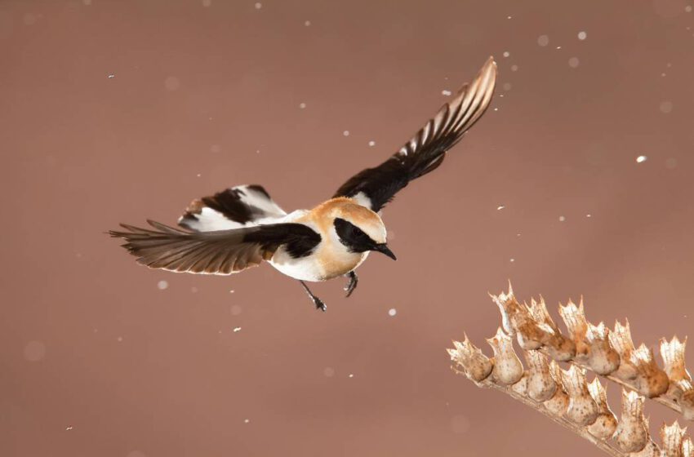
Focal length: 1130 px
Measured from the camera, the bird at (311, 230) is 55.3 centimeters away.
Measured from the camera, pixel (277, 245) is 56.2 centimeters away.
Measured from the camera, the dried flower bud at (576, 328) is 44.9 centimeters away.
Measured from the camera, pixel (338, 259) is 55.5 centimeters away.
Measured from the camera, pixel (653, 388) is 43.6 centimeters away.
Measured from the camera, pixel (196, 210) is 60.5 centimeters away.
